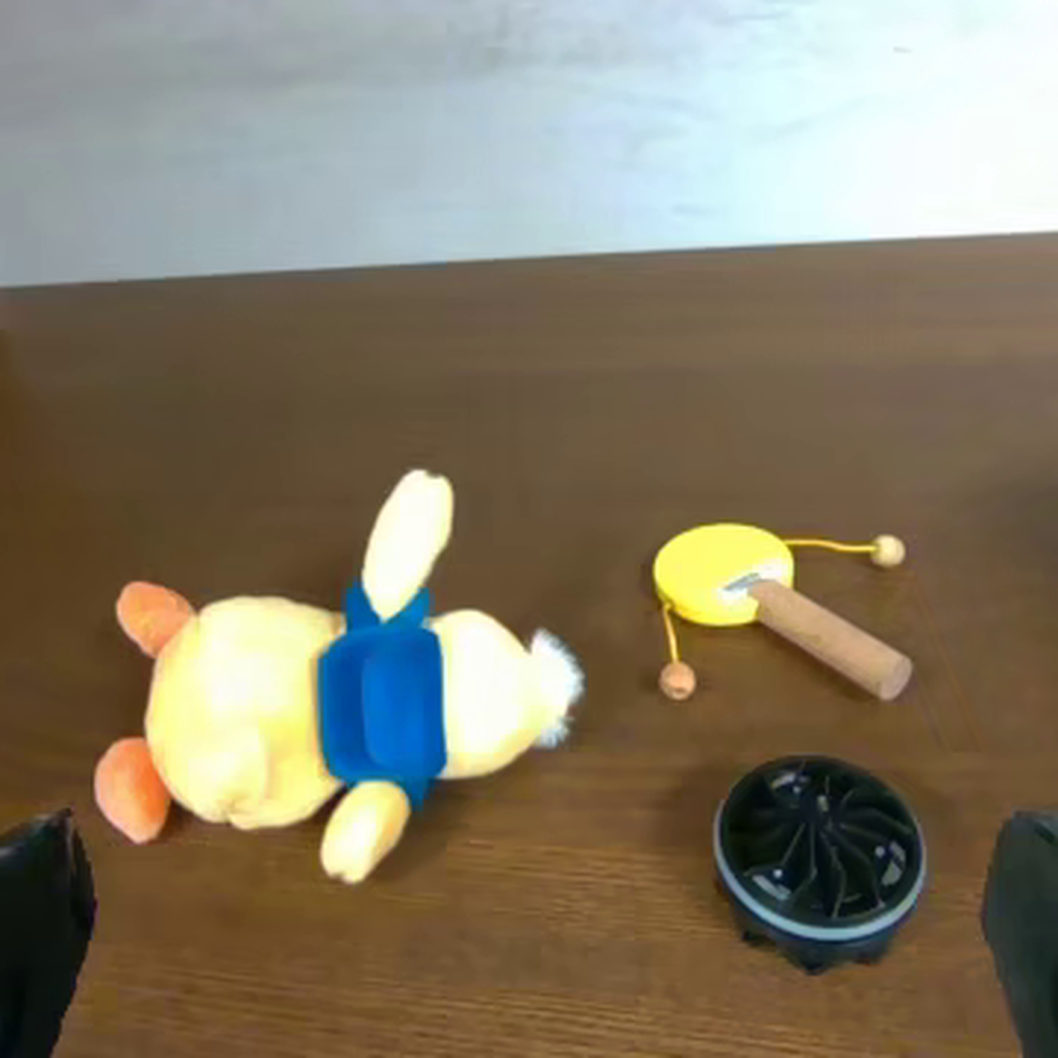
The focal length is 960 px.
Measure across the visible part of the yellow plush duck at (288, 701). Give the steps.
Actual size ~ 11.8 cm
Edge pixels: (114, 823), (428, 605)
Apparent size = sqrt((428 - 114)**2 + (823 - 605)**2) = 382 px
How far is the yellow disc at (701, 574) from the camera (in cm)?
33.8
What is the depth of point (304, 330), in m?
0.582
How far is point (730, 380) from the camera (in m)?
0.472
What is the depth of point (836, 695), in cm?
30.7
